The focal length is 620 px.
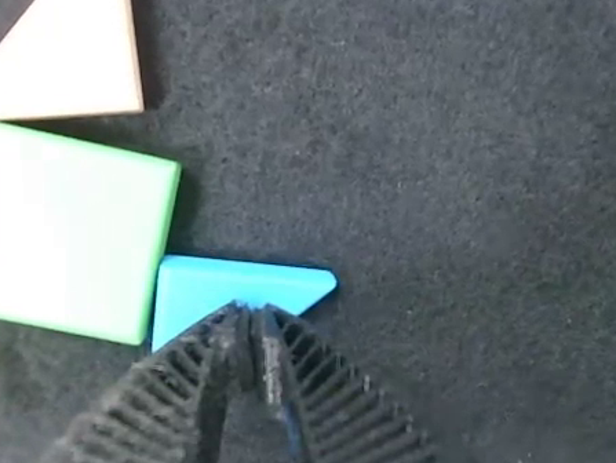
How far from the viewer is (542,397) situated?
0.450ft

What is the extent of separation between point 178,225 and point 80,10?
44 millimetres

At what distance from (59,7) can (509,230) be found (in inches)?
3.93

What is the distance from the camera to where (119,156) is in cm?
11.8

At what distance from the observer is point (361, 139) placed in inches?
5.11

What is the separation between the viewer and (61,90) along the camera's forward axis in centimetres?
11.9

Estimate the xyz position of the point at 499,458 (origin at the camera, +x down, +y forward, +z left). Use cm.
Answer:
(5.1, 13.8, -4.3)

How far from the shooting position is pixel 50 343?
130 millimetres

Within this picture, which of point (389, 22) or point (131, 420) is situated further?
point (389, 22)

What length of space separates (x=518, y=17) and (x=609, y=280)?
0.196 ft

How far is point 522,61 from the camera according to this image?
0.130 m

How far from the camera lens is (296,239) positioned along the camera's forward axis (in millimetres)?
131

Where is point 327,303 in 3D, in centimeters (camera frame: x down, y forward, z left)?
(1.6, 13.2, -0.4)

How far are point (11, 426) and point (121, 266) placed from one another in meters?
0.045

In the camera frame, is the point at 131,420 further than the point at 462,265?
No

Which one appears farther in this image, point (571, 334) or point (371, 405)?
point (571, 334)

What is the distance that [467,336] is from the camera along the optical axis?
0.135 metres

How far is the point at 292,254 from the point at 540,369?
0.200ft

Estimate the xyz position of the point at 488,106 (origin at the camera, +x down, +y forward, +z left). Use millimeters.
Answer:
(-26, 130, -38)

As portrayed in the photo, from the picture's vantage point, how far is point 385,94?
12.9 centimetres

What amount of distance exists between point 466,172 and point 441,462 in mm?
65
